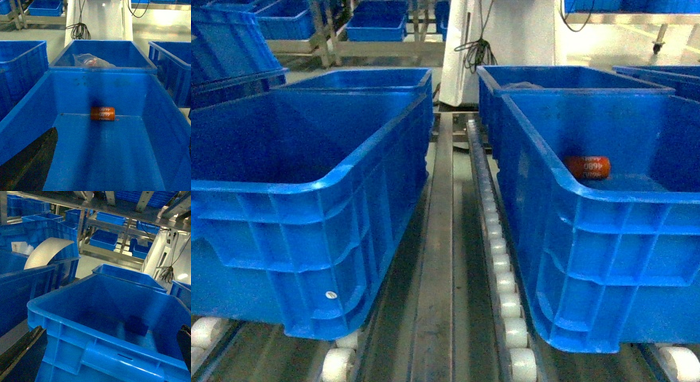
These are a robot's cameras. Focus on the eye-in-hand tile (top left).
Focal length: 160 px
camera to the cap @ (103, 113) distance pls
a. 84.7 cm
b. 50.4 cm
b
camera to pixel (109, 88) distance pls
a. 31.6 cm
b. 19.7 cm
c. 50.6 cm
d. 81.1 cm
c
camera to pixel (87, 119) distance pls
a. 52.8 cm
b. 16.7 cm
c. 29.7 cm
a
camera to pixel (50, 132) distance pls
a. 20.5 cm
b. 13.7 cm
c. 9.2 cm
c
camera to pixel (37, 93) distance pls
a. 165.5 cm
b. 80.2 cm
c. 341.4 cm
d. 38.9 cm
d
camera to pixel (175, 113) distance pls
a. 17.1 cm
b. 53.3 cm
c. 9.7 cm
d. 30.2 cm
d
